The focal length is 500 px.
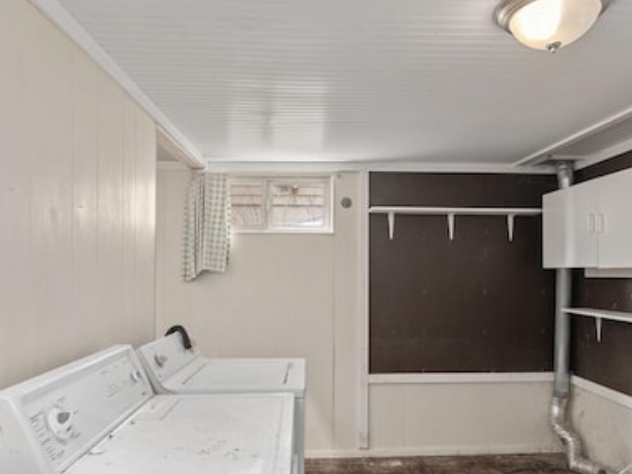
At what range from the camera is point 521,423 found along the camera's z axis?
368 centimetres

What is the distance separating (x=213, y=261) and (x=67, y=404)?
2.52 meters

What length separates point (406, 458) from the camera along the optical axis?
3.60 meters

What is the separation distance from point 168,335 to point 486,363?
8.23ft

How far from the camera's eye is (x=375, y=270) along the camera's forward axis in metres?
3.77

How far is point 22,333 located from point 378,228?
283 cm

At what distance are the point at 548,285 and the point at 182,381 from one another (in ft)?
9.76

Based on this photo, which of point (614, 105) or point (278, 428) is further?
point (614, 105)

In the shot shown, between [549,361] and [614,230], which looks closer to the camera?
[614,230]

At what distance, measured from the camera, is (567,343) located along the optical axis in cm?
359

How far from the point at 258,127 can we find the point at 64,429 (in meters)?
2.06

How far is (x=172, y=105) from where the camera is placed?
2.47 m

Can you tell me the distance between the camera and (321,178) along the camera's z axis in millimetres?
3891

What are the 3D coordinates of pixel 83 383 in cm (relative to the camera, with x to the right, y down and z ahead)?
(-62, 39, 130)

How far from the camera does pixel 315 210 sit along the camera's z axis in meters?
3.87

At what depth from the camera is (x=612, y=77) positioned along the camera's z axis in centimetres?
211

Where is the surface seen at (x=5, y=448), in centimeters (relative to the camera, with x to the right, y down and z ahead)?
(-63, 43, 98)

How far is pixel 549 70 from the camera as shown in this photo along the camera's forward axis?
2.04 meters

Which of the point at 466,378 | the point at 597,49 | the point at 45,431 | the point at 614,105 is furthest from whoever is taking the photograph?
the point at 466,378

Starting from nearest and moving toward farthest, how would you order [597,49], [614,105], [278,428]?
[278,428] → [597,49] → [614,105]

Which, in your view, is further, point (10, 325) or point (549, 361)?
point (549, 361)

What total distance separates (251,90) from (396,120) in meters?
0.84

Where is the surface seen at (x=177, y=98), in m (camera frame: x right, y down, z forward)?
(-0.64, -0.63, 2.38)
